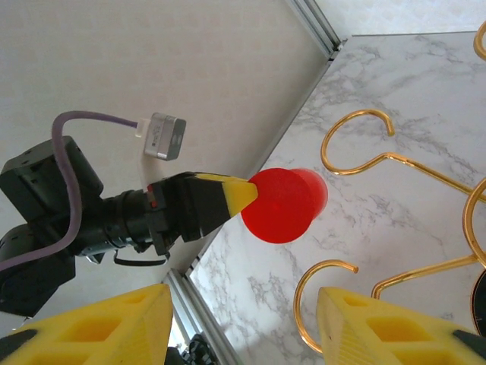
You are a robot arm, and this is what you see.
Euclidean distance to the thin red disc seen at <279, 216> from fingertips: 20.5 centimeters.
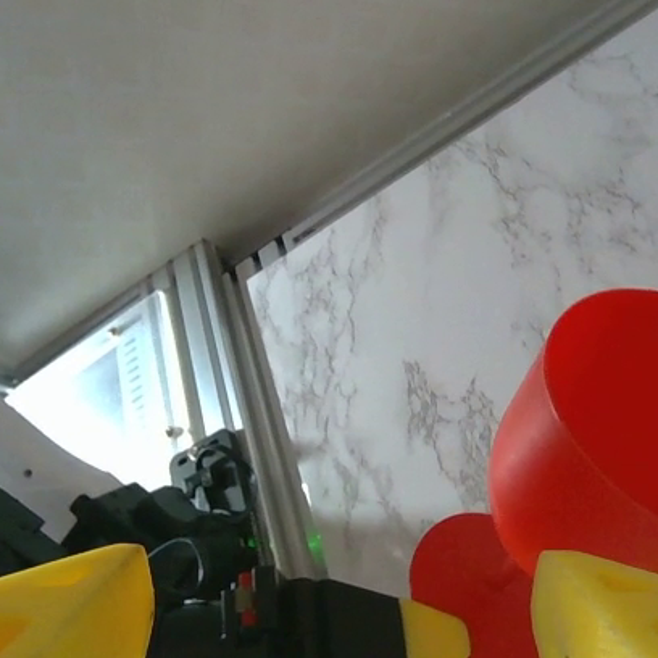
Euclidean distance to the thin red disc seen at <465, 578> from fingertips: 21.5 centimeters.
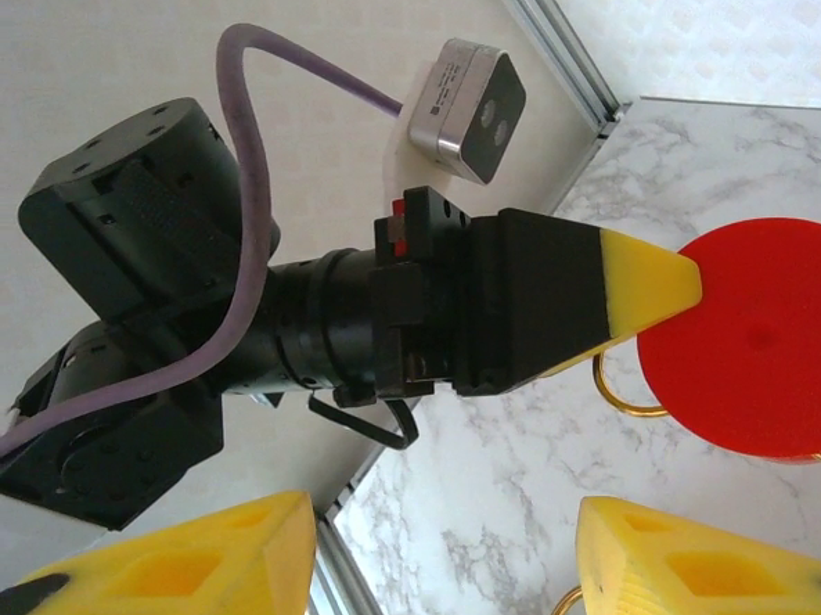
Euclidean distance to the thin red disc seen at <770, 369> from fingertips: 12.2 centimeters.
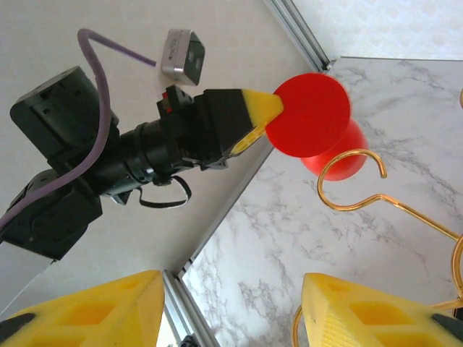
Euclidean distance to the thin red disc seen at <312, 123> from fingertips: 18.3 centimeters.
